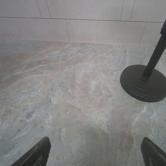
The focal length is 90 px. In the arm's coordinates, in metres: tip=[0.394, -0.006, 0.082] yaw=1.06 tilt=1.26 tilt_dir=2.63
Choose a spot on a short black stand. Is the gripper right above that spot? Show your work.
Short black stand: at (144, 84)
Spot straight below the gripper: (95, 157)
Error right in the image ≈ 0.116 m
Error up in the image ≈ 0.130 m
Image right, in the arm's axes = (cos(yaw), sin(yaw)) = (cos(1.06), sin(1.06)) = (0.489, 0.872)
Image up, in the arm's axes = (-sin(yaw), cos(yaw)) = (-0.872, 0.489)
Move = error right * image right + error up * image up = 0.116 * (0.489, 0.872) + 0.130 * (-0.872, 0.489) = (-0.057, 0.165) m
New position = tip + move = (0.394, -0.006) + (-0.057, 0.165) = (0.337, 0.159) m
Length of the move = sqrt((-0.057)^2 + 0.165^2) = 0.175 m
Lined up (within 0.02 m)? 0.175 >= 0.02, so no
